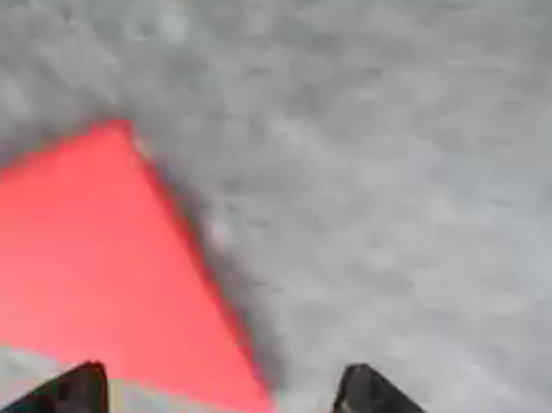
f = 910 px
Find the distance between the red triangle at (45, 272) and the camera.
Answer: 16.6 cm
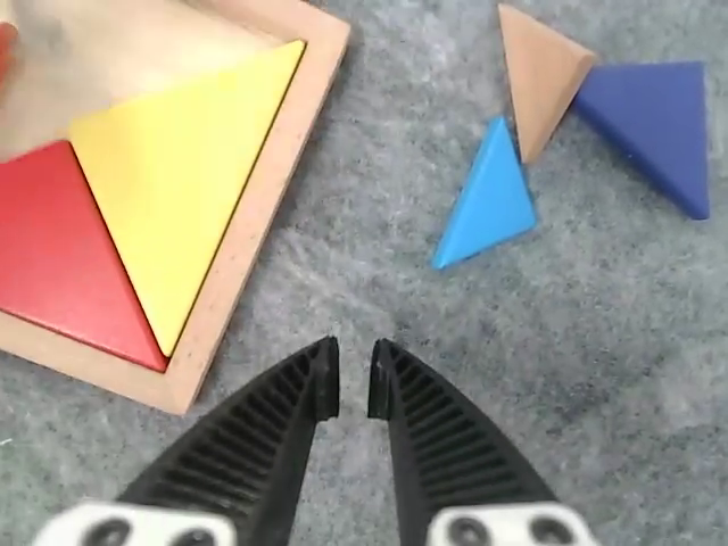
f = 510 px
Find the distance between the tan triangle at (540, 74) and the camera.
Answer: 15.1 cm
